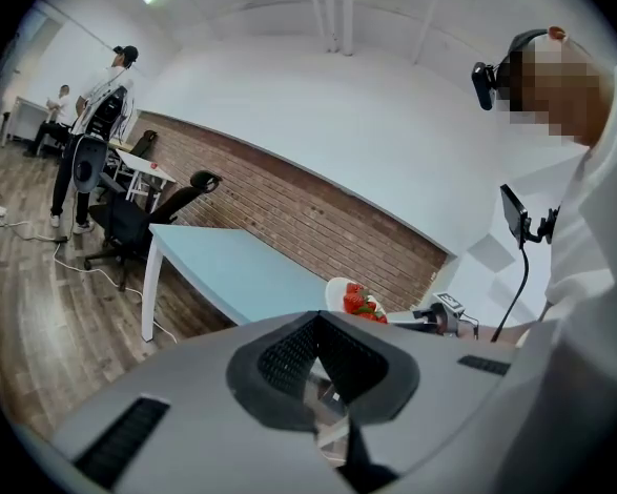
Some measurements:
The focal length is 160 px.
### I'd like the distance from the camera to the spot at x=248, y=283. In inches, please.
25.1 in

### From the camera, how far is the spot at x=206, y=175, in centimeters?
90.3 cm

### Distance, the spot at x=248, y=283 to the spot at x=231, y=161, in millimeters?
1278 mm

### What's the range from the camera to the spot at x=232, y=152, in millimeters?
1319 mm

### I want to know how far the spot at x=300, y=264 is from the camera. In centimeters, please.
124.9 cm

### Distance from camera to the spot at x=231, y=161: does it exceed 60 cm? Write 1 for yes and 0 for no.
1

